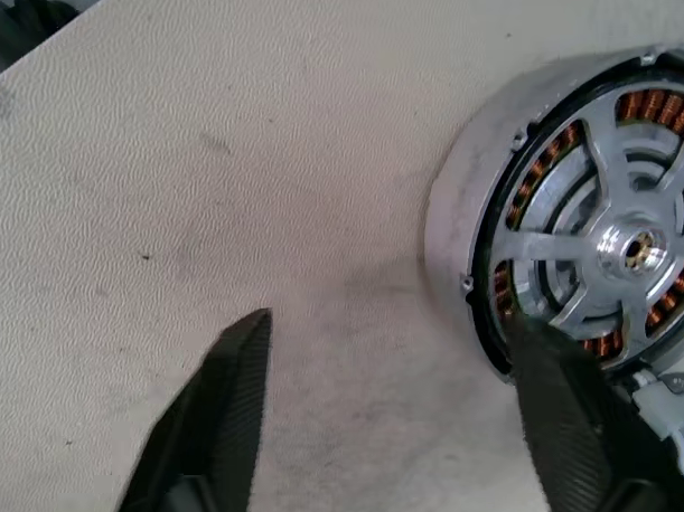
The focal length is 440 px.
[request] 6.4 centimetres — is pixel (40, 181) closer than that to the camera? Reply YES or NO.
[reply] NO
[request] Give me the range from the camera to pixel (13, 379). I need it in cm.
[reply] Somewhere near 11.6 centimetres.
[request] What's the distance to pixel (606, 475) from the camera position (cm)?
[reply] Maybe 6.3 centimetres.
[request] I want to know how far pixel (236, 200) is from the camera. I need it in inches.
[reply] Around 4.7 inches.
